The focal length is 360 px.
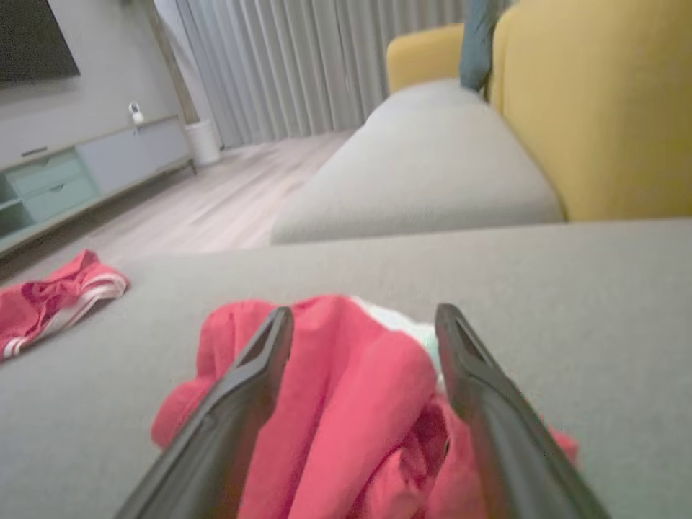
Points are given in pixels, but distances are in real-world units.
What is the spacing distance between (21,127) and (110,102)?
0.768 metres

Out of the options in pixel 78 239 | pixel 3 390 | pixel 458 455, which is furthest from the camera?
pixel 78 239

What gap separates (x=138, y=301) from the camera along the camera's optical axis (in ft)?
1.501

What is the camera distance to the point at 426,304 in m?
0.314

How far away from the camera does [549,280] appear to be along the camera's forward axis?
0.312 meters

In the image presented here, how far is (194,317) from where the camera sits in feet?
1.261

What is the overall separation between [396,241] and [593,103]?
0.363 m

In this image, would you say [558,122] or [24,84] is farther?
[24,84]

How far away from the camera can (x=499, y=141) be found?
0.887 meters

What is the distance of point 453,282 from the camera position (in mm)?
339

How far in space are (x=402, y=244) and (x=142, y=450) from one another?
33.4 cm

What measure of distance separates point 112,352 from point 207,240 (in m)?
1.451

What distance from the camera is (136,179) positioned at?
2.620 meters

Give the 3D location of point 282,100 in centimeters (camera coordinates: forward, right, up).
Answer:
(387.8, -66.6, 166.0)

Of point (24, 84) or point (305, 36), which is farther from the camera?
point (305, 36)

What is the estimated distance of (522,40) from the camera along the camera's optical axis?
1.040 m

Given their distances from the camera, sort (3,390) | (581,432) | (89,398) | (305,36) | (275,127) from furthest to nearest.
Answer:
(275,127)
(305,36)
(3,390)
(89,398)
(581,432)

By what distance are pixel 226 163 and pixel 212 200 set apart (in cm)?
123.4

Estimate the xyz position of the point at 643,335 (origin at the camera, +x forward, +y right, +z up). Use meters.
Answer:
(0.237, 0.212, -0.054)

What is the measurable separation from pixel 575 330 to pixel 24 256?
9.168ft

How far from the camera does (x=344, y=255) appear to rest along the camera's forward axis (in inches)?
17.63

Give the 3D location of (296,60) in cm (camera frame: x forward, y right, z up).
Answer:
(366.0, -48.4, 196.1)

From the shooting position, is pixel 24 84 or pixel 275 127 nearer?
pixel 24 84
